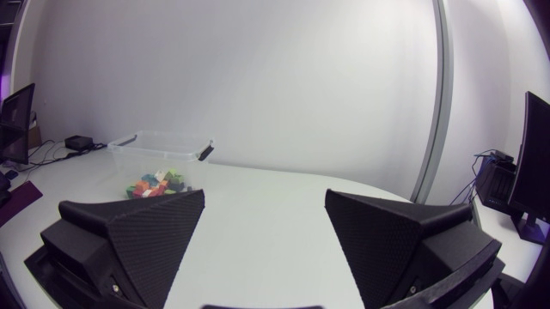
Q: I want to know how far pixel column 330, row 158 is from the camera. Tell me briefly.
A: 79.1cm, roughly.
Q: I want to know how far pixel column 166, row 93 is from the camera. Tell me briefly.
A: 76.8cm, roughly.
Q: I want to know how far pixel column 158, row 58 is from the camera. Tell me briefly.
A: 72.6cm, roughly.
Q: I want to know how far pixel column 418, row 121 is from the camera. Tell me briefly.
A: 70.8cm, roughly.
